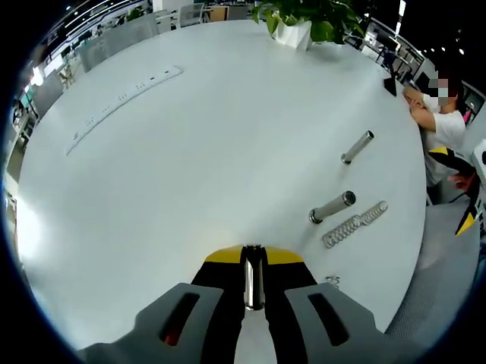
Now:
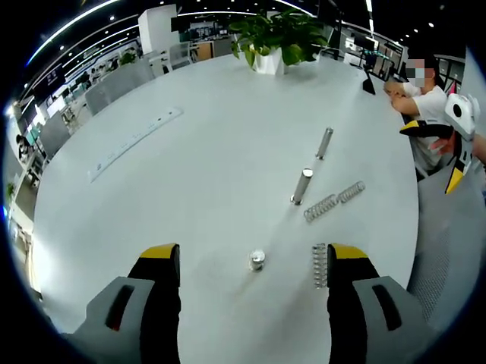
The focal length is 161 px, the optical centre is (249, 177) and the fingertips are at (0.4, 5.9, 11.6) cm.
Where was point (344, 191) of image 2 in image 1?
[367, 211]
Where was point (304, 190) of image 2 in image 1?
[333, 212]
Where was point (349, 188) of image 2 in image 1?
[372, 208]
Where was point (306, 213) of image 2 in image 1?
[325, 237]
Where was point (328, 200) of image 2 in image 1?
[350, 222]
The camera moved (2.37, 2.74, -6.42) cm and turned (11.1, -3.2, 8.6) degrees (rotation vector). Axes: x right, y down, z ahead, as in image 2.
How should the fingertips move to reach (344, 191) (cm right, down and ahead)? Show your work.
In image 1: (367, 211)
Lens distortion: too large to triangulate
Depth by eye: about 20.1 cm
Right of the camera: about 13.5 cm
Down from the camera: about 2.0 cm
Offset = (right, down, depth) - fingertips = (13.5, 2.0, 20.1) - (0.4, 5.9, 11.6) = (13.1, -3.9, 8.5) cm
Would the fingertips close on that exact spot? no
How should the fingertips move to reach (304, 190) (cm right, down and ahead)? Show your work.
In image 1: (333, 212)
Lens distortion: too large to triangulate
Depth by eye: about 17.7 cm
Right of the camera: about 6.3 cm
Down from the camera: about 1.6 cm
Offset = (right, down, depth) - fingertips = (6.3, 1.6, 17.7) - (0.4, 5.9, 11.6) = (5.9, -4.3, 6.1) cm
Would the fingertips close on that exact spot? no
